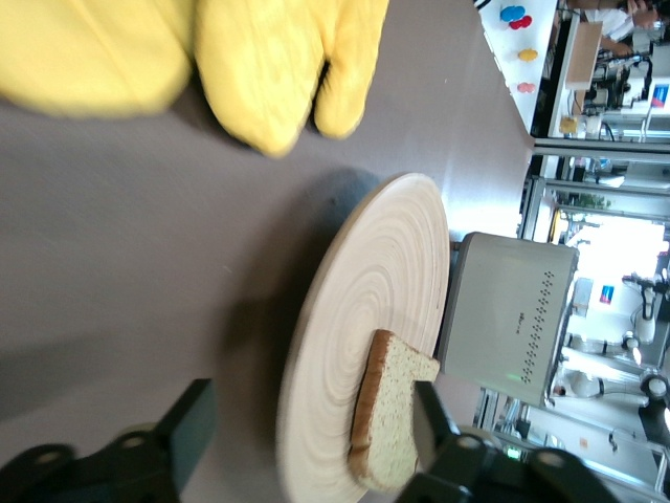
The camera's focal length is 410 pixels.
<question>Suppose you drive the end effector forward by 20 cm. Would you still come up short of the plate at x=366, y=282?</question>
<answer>no</answer>
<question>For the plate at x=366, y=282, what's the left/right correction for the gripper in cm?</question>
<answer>3 cm to the right</answer>
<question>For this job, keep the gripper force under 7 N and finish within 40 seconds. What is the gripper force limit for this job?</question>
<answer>The gripper force must stay under 7 N.</answer>
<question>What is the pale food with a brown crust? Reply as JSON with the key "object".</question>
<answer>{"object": "slice of bread"}</answer>
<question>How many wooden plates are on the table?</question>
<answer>There is one wooden plate.</answer>
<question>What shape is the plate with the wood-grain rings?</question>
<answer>The plate is round.</answer>
